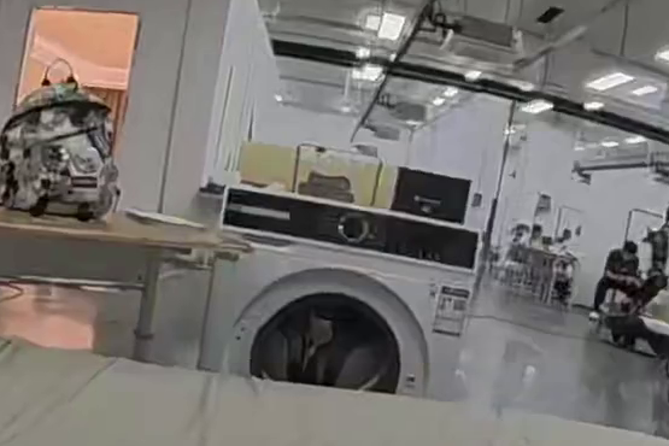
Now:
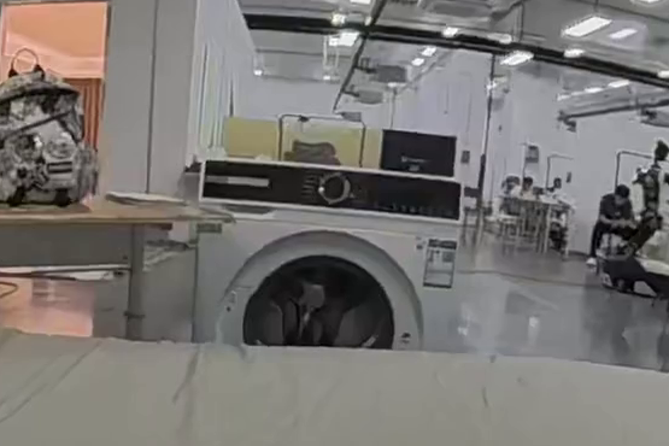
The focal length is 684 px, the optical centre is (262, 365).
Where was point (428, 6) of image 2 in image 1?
[454, 48]
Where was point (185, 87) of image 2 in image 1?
[206, 107]
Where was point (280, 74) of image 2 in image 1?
[300, 102]
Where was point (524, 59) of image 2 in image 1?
[544, 109]
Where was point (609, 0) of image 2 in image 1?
[633, 57]
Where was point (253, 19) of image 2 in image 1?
[280, 46]
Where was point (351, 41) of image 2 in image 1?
[374, 76]
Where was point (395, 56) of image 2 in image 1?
[417, 94]
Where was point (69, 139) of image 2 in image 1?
[95, 154]
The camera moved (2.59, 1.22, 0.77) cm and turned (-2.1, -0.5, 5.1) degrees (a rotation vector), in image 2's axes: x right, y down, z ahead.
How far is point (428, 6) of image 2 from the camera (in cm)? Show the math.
In image 1: (454, 48)
Lens distortion: too large to triangulate
Depth ~ 745.5 cm
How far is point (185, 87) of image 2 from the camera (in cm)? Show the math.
In image 1: (206, 107)
Lens distortion: too large to triangulate
Depth ~ 609.8 cm
